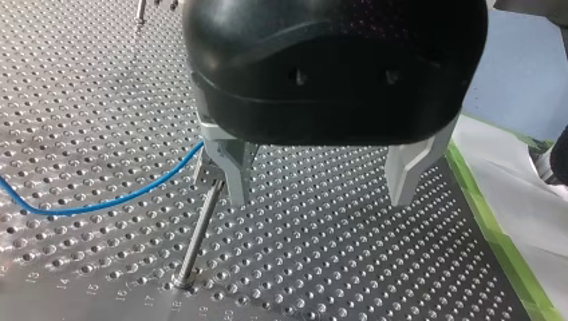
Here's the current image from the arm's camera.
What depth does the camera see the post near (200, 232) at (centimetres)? The post near (200, 232) sits about 29.3 centimetres away.
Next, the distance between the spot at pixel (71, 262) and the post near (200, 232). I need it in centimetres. My estimate is 10.1 centimetres.
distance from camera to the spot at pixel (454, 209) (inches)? The depth is 22.3 inches.
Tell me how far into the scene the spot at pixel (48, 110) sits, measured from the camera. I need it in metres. Approximately 0.429 metres.
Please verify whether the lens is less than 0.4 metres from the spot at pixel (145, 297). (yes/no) Yes.
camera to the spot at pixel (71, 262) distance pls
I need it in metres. 0.303 metres, roughly.
